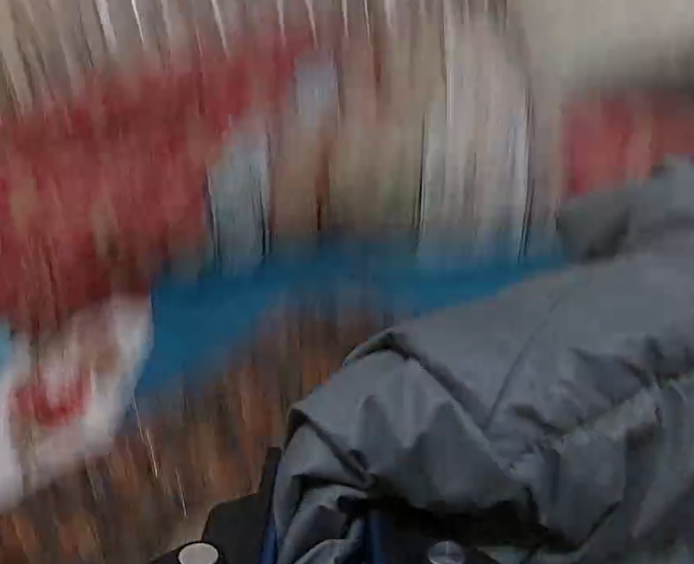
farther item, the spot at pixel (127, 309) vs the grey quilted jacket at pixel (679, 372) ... the spot at pixel (127, 309)
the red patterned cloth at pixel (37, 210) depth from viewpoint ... 0.667 m
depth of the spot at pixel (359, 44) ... 0.926 m
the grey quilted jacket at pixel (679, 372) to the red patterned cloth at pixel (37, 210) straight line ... 0.813 m
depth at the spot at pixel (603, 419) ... 0.095 m
